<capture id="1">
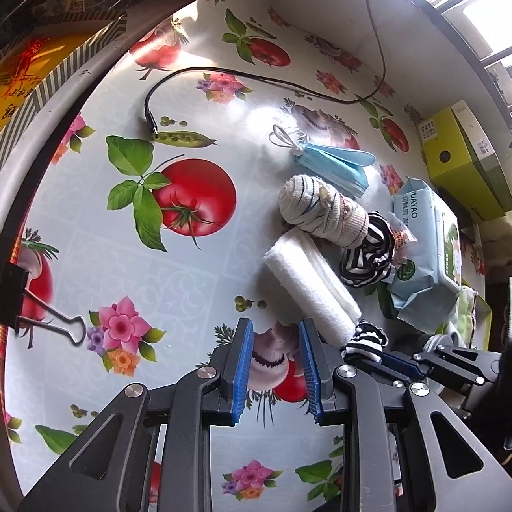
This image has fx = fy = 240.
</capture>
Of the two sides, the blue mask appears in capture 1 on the right.
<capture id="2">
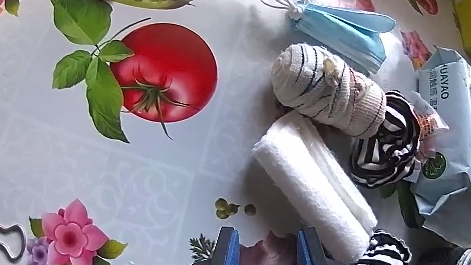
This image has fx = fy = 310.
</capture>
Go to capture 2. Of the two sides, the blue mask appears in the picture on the right.
